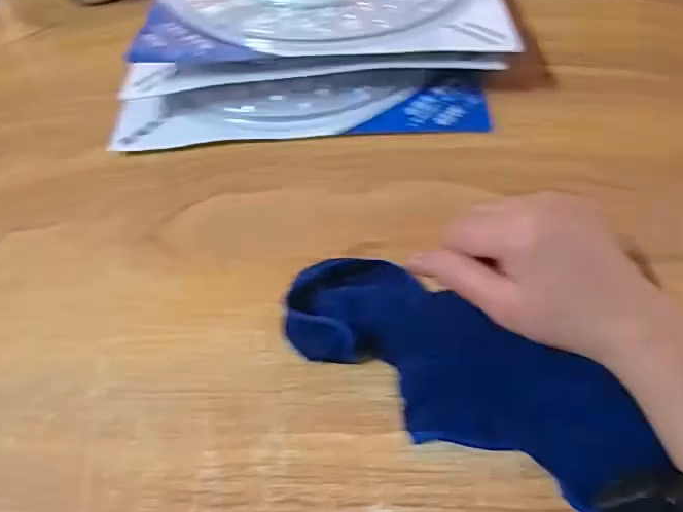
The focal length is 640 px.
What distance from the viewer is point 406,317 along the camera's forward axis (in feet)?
1.021

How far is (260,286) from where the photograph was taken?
366 mm

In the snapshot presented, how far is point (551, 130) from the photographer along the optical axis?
1.413 feet

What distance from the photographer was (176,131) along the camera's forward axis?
450 millimetres

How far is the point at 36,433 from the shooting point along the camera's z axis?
0.326 m

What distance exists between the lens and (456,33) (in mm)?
431

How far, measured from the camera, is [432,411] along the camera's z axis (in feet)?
1.004

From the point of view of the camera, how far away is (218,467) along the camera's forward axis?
309 mm
